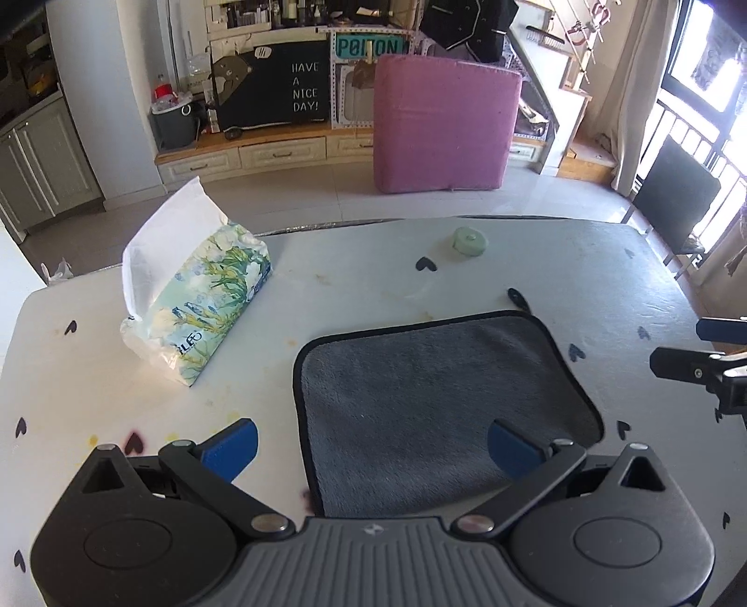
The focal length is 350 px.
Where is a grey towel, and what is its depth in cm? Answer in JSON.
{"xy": [433, 391], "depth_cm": 33.8}
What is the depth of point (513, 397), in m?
0.335
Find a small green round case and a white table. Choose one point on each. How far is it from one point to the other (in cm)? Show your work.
Small green round case: pixel (469, 241), depth: about 45.2 cm
White table: pixel (606, 281), depth: about 45.7 cm
Difference in the image plane: about 24.1 cm
Depth difference = 45.7 - 45.2 = 0.5 cm
Distance = sqrt(difference in the image plane^2 + depth difference^2) = sqrt(24.1^2 + 0.5^2) = 24.1 cm
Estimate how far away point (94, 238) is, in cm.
147.6
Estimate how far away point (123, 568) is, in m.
0.039
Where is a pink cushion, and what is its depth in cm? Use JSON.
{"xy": [444, 126], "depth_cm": 144.0}
